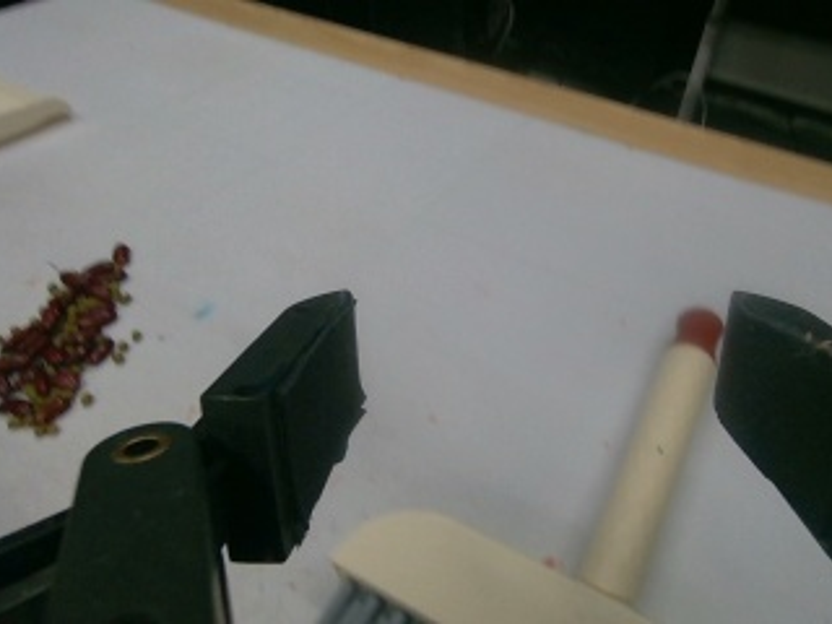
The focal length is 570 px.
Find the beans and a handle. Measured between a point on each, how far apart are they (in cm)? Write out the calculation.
Beans: at (53, 344), depth ≈ 25.8 cm
Handle: at (651, 469), depth ≈ 22.7 cm
Gap across the image ≈ 27.1 cm
Depth gap = 25.8 − 22.7 = 3.1 cm
Distance = √(gap across the image² + depth gap²) = √(27.1² + 3.1²) = 27.3 cm
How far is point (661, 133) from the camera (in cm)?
45.8
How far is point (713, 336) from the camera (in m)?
0.279
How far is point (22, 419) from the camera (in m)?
0.229
